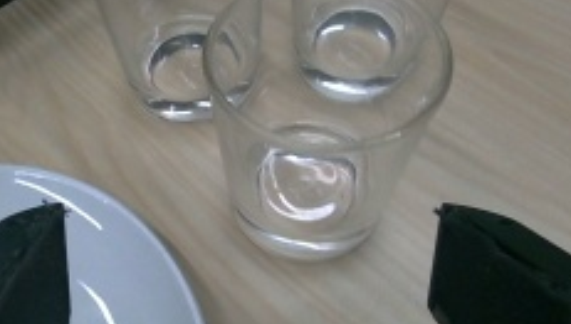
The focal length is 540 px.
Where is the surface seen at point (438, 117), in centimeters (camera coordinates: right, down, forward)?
(6.9, -2.0, 26.5)

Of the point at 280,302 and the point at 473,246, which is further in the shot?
the point at 280,302

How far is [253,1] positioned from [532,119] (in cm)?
15.0

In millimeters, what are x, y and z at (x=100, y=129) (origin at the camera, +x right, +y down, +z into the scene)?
(-91, -16, 254)

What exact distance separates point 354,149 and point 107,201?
0.106 meters

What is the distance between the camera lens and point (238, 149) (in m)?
0.169

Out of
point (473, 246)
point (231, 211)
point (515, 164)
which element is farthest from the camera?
point (515, 164)

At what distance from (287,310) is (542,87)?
6.48 inches

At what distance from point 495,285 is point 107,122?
0.213m

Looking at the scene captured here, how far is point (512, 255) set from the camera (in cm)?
8.3

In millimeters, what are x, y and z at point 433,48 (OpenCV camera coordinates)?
(44, -34, 174)

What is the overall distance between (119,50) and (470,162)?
0.528 feet

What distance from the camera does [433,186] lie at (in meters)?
0.242

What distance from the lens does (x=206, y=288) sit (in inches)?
8.30

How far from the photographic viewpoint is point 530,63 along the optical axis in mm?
285

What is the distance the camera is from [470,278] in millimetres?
87

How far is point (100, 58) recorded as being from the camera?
0.282 meters

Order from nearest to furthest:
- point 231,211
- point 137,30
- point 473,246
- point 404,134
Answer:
point 473,246 < point 404,134 < point 137,30 < point 231,211

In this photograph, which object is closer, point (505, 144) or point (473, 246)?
point (473, 246)

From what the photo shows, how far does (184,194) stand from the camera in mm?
235

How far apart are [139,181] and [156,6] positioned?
0.082m

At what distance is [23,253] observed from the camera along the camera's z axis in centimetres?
6.5

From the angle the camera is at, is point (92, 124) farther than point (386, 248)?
Yes
